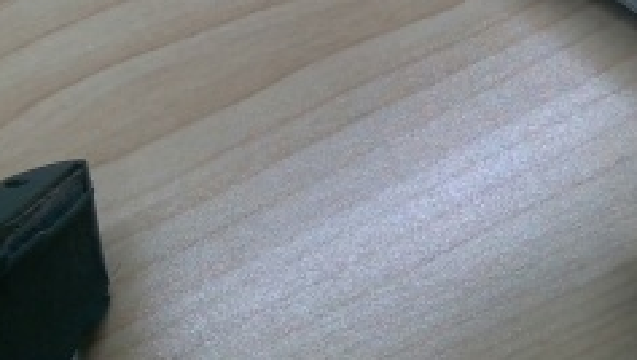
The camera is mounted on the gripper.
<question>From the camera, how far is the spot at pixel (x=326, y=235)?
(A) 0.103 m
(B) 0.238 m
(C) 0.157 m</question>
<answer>A</answer>
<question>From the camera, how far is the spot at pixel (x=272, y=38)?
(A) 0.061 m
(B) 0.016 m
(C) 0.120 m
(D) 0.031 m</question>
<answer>C</answer>
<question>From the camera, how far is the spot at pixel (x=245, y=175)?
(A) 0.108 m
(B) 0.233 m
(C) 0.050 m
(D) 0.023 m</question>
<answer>A</answer>
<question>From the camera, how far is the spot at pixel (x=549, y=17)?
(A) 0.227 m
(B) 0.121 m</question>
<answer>B</answer>
